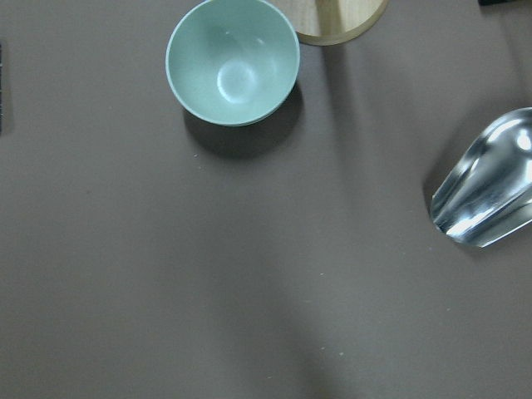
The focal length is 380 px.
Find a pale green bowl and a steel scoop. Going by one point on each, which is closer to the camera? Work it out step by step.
Pale green bowl: at (233, 49), depth: about 42.8 cm
Steel scoop: at (480, 203), depth: about 38.1 cm
Compare the depths: 38.1 < 42.8
Closer: steel scoop
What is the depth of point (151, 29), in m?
0.450
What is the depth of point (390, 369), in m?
0.391
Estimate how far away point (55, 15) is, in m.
0.465
